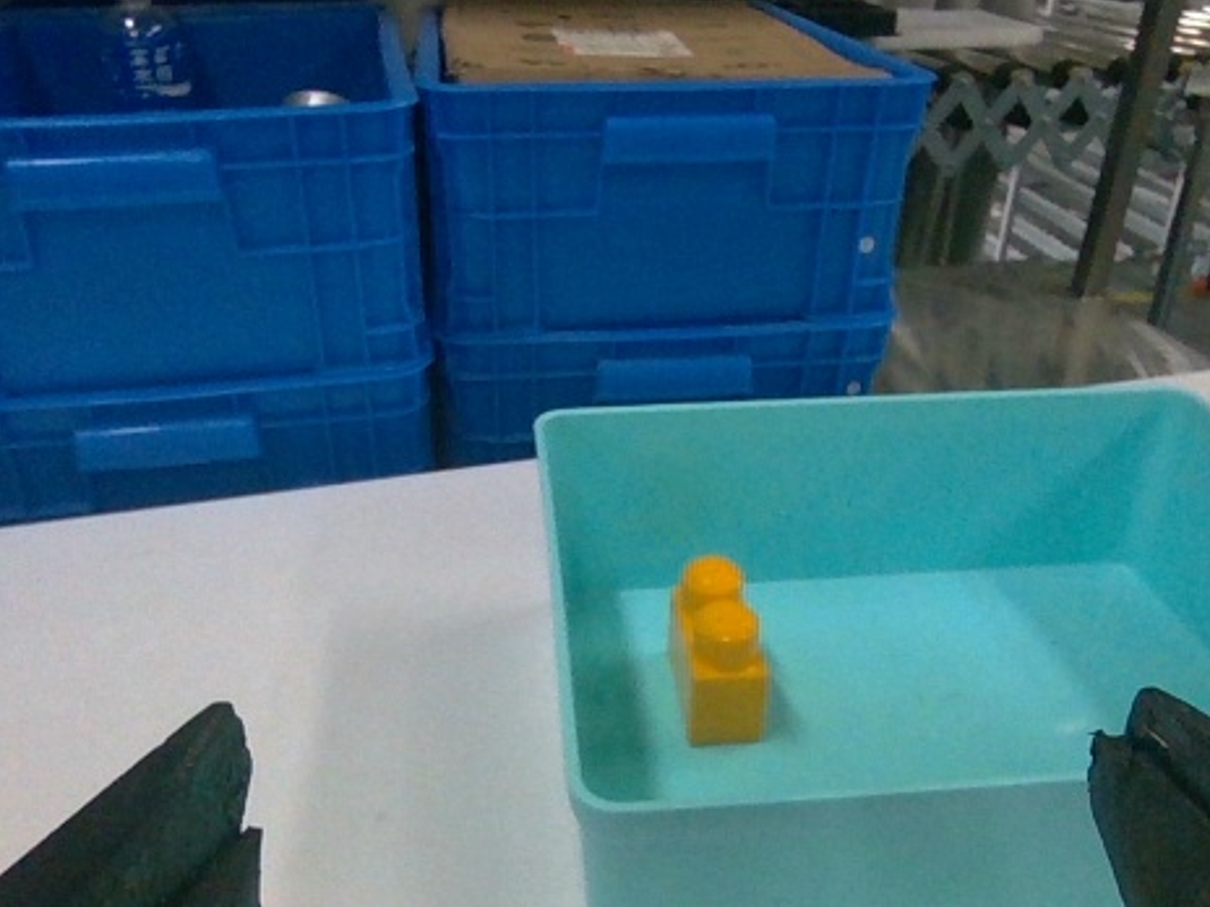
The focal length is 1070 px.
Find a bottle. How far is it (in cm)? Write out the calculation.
Pixel: (144, 50)
Endpoints: (106, 43), (180, 30)
Size in the image = √((180 − 106)² + (43 − 30)²) = 75 px
Real size ≈ 5.6 cm
Distance = focal length × real size / size in the image = 1070 × 5.6 / 75 = 79.9 cm
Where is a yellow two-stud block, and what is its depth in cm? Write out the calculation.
Pixel: (718, 660)
Endpoints: (698, 557), (736, 741)
Size in the image = √((736 − 698)² + (741 − 557)²) = 188 px
Real size ≈ 7.8 cm
Distance = focal length × real size / size in the image = 1070 × 7.8 / 188 = 44.4 cm
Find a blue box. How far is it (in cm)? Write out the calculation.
Pixel: (679, 204)
Endpoints: (428, 175), (905, 164)
Size in the image = √((905 − 428)² + (175 − 164)²) = 477 px
Real size ≈ 30.5 cm
Distance = focal length × real size / size in the image = 1070 × 30.5 / 477 = 68.4 cm
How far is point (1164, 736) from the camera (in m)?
0.092
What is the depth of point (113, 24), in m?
0.811
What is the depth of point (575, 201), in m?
0.657
